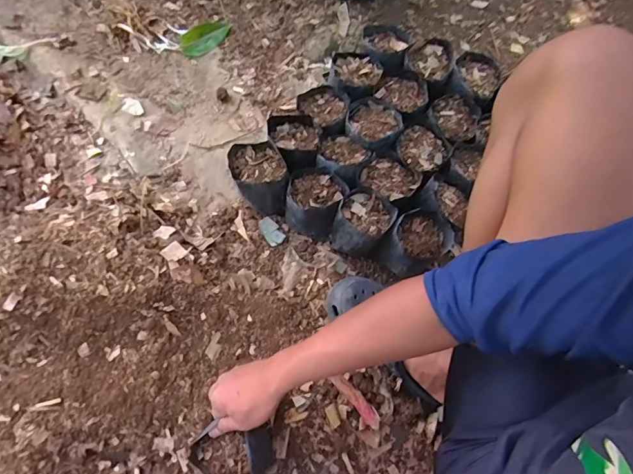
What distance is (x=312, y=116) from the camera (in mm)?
794

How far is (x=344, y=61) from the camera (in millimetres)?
838

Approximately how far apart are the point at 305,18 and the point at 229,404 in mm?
862

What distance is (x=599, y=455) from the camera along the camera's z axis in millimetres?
255

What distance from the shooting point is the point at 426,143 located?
771mm

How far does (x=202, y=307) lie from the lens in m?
0.687

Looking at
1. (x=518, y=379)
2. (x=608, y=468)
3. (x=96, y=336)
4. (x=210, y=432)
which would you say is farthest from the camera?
(x=96, y=336)

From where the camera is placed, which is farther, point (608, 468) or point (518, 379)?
point (518, 379)

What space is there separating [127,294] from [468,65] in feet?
2.427

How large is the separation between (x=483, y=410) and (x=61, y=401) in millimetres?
560

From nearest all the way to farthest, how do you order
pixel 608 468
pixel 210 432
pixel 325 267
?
pixel 608 468, pixel 210 432, pixel 325 267

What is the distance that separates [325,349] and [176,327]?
1.003 feet

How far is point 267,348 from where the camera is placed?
0.659 meters

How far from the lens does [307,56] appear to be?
37.31 inches

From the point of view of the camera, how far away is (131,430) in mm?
584

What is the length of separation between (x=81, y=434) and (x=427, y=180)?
0.660 m

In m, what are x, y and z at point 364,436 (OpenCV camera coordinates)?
(0.075, 0.317, 0.632)

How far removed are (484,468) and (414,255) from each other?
13.39 inches

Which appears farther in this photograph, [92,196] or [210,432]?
[92,196]

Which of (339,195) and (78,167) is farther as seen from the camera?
(78,167)

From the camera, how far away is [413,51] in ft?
2.761

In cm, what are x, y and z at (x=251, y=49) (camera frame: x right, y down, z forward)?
(-14.5, -41.4, 96.6)

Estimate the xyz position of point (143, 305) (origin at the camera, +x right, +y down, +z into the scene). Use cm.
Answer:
(-27.6, 11.2, 65.1)
